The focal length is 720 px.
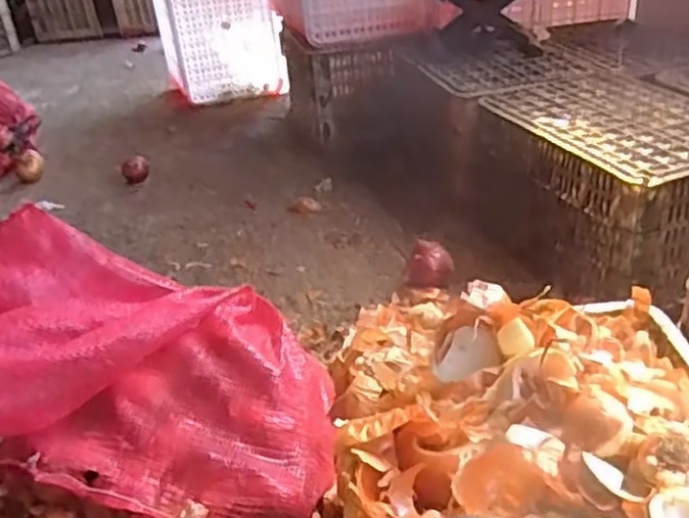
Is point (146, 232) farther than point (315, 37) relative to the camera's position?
No

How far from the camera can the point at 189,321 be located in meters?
0.945

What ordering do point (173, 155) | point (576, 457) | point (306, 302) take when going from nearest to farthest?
point (576, 457) → point (306, 302) → point (173, 155)

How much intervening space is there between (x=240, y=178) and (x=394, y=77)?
51.9 cm

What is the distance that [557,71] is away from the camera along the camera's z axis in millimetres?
1620

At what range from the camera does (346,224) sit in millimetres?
1714

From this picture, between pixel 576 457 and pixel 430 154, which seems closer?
pixel 576 457

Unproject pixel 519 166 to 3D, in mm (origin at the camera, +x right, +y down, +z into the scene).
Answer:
(342, -180, 1397)

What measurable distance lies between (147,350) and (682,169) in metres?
0.851

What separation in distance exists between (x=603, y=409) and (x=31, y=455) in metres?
0.664

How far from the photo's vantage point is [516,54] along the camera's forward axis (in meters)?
1.802

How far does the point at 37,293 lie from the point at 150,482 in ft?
1.146

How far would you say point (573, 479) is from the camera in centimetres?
53.2

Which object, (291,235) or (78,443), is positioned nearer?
(78,443)

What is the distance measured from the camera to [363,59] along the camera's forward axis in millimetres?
2070

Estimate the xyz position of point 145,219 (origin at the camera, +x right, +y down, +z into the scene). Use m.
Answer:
(-0.494, -0.096, 1.860)

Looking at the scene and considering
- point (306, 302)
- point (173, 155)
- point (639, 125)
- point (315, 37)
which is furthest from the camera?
point (173, 155)

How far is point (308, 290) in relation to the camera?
146.8 centimetres

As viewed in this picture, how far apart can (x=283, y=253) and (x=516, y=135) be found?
1.879ft

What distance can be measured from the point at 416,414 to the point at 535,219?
35.09 inches

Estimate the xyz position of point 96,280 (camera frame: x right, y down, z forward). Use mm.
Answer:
(-349, 32, 1054)

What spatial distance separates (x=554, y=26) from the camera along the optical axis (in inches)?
79.91

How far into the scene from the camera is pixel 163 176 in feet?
6.865
